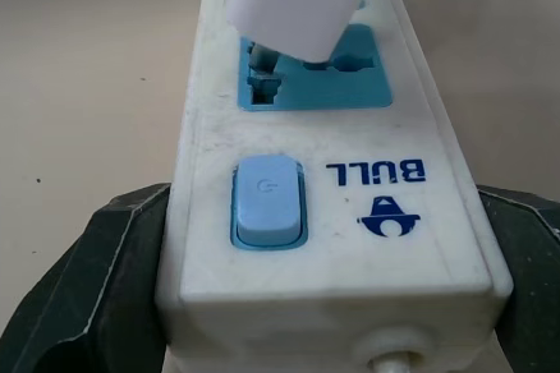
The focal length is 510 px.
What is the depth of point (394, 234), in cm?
8.0
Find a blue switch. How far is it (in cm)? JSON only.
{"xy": [269, 185], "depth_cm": 8.4}
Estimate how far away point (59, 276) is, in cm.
6.6
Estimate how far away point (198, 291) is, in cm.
7.4
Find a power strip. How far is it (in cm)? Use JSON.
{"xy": [329, 248], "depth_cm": 7.9}
